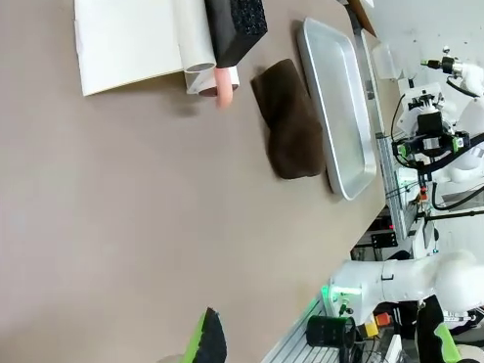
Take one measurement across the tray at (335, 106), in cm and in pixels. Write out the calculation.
Physical size ≈ 36.3 cm
Edges: (320, 21), (360, 193)
Apparent size = √((360 − 320)² + (193 − 21)²) = 177 px
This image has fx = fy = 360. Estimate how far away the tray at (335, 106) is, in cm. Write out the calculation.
Depth = focal length × physical size / apparent size = 360 × 36.3 / 177 = 73.8 cm
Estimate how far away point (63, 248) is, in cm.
22.0
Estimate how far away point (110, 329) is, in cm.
24.6
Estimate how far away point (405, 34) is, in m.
3.242
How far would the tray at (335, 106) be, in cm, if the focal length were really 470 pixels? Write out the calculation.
Depth = focal length × physical size / apparent size = 470 × 36.3 / 177 = 96.4 cm
